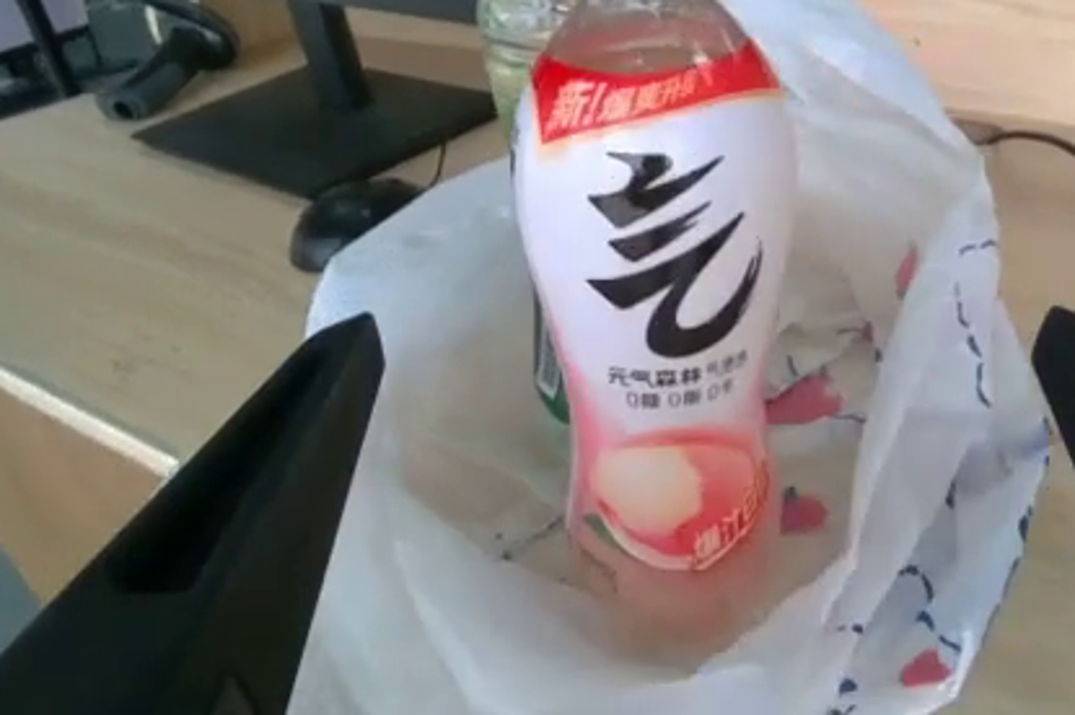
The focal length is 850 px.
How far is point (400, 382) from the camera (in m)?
0.28
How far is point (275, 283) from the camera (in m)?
0.48
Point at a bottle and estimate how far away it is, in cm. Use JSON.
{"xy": [651, 154], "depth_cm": 15.8}
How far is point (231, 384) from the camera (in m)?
0.41
